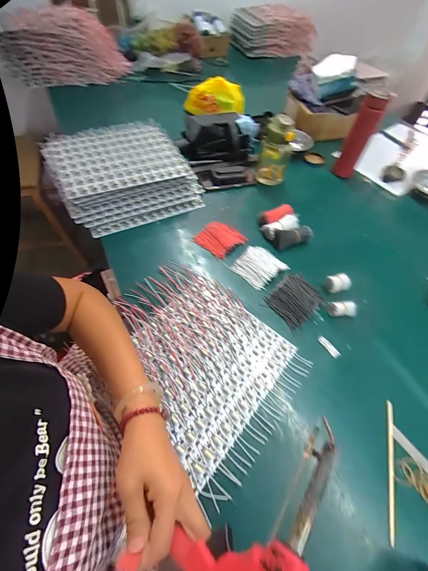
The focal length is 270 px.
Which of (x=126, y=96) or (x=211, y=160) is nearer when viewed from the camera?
(x=211, y=160)

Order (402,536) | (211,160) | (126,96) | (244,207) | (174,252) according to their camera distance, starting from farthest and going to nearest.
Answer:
1. (126,96)
2. (211,160)
3. (244,207)
4. (174,252)
5. (402,536)

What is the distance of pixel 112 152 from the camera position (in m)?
0.687

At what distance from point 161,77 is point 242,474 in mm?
1330

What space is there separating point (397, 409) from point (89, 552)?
19.26 inches

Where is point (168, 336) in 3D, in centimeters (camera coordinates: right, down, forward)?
(-8.2, 9.3, 49.7)

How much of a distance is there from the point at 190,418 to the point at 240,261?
1.117 feet

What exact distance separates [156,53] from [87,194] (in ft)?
2.803

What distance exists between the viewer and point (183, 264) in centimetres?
60.3

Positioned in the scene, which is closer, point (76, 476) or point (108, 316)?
point (76, 476)

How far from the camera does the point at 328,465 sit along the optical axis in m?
0.237

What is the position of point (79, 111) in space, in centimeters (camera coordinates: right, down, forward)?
(-53.5, -69.2, 108.0)

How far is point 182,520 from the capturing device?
258 mm

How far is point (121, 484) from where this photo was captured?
0.253 metres

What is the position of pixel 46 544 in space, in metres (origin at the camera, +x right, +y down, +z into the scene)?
(-0.130, 0.201, 0.210)

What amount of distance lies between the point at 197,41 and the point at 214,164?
64.7 centimetres

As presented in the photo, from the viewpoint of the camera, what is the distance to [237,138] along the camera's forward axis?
2.660 feet

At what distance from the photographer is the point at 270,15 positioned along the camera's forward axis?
1224 mm

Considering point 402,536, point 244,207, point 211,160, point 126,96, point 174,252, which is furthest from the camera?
point 126,96

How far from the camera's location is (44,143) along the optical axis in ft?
2.231

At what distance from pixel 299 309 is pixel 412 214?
19.69 inches

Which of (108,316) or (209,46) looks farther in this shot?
(209,46)

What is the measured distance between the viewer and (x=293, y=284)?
590 mm
